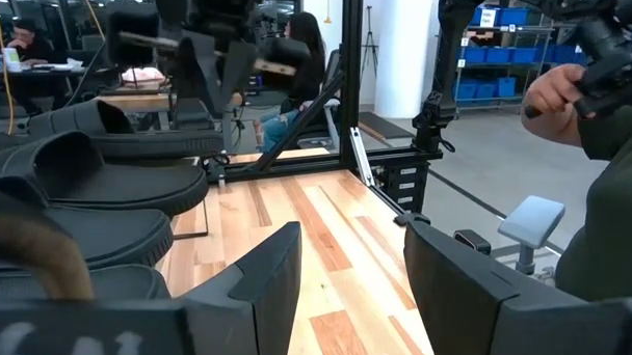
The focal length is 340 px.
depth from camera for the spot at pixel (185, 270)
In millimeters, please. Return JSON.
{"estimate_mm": 490}
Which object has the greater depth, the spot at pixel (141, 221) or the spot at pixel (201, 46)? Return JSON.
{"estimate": "spot at pixel (201, 46)"}
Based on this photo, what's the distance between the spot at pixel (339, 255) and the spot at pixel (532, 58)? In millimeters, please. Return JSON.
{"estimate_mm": 6245}
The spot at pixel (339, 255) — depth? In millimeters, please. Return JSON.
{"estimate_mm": 520}
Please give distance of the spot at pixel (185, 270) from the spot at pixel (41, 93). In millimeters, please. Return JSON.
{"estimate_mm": 4303}
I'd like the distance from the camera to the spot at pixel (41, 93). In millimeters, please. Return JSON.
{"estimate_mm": 3637}
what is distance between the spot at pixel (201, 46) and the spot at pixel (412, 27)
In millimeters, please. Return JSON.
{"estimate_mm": 5007}
